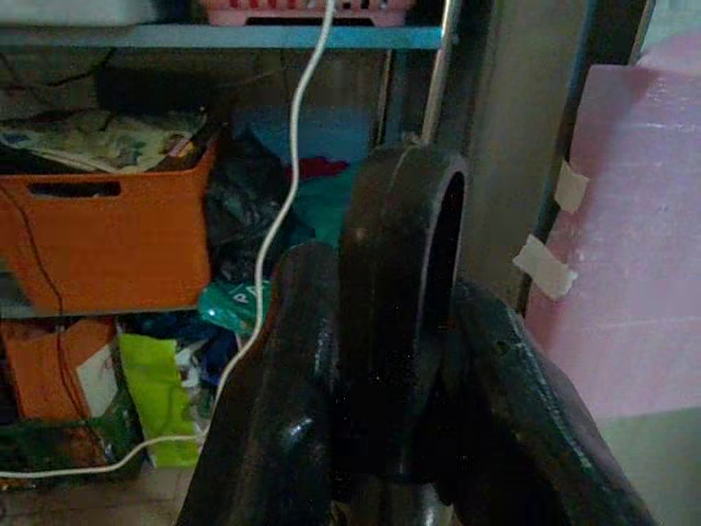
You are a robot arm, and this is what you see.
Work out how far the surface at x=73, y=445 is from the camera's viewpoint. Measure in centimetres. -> 70.9 cm.
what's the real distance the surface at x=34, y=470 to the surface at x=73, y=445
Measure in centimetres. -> 7.6 cm.
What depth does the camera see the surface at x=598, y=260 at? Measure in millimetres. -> 354 mm.
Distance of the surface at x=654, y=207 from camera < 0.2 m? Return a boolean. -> False
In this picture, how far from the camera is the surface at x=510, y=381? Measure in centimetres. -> 5.9 cm.
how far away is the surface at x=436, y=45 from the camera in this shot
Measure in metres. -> 0.475 m.
